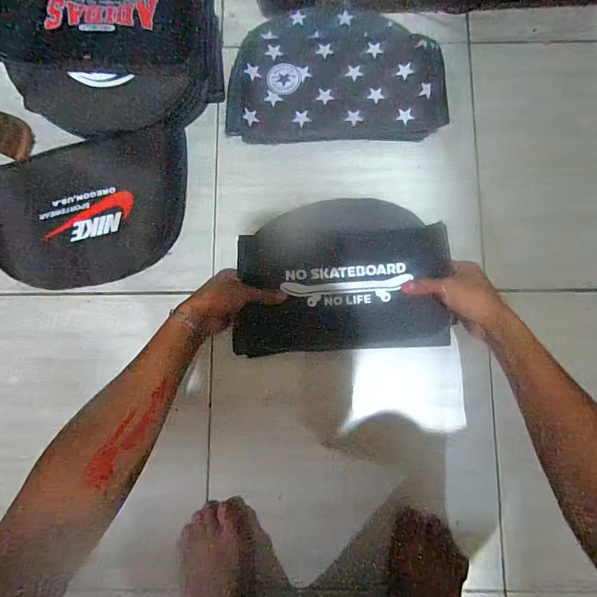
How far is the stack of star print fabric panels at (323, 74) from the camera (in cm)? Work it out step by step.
Edges: (228, 80), (445, 74)
Actual span: about 33.0 cm
Span in pixels = sqrt((445 - 228)^2 + (80 - 74)^2) = 217 px
Focal length: about 370 px
Depth = focal length * actual span / span in pixels = 370 * 33.0 / 217 = 56.3 cm
